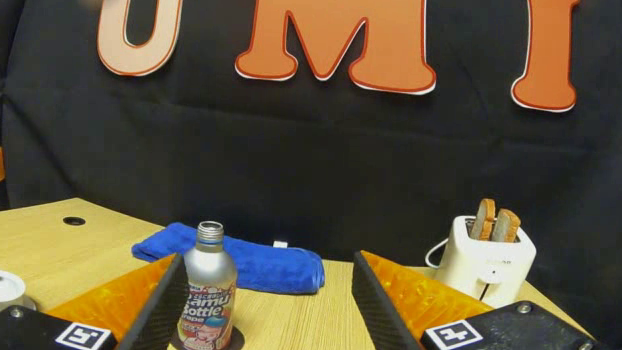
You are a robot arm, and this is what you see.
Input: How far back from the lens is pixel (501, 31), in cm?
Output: About 37.4 cm.
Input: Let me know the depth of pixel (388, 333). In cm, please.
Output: About 9.7 cm.
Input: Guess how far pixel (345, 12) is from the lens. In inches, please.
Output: About 16.2 in.
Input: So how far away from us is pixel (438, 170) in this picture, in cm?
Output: About 45.4 cm.
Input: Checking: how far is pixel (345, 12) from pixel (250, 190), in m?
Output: About 0.352 m.
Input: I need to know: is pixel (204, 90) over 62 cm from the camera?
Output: No.
